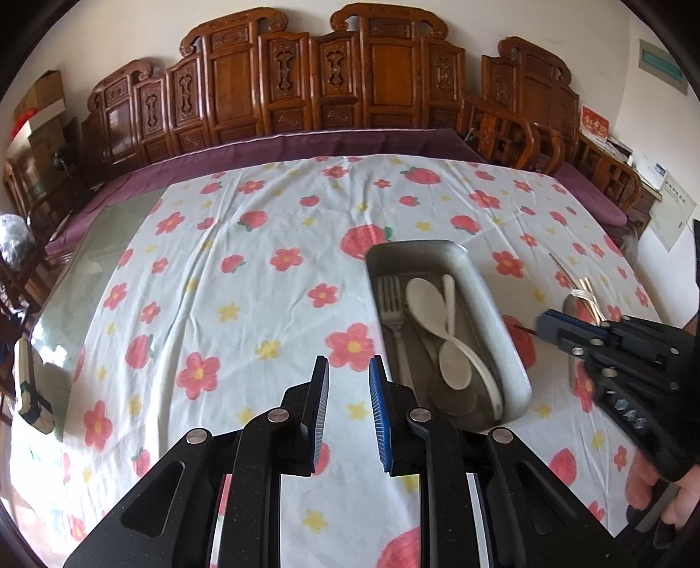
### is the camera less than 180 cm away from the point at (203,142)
Yes.

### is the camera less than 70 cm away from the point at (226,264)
Yes.

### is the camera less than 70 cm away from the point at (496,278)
Yes.

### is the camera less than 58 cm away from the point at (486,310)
Yes.

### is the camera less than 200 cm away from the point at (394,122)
Yes.

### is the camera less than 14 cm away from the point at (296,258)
No.

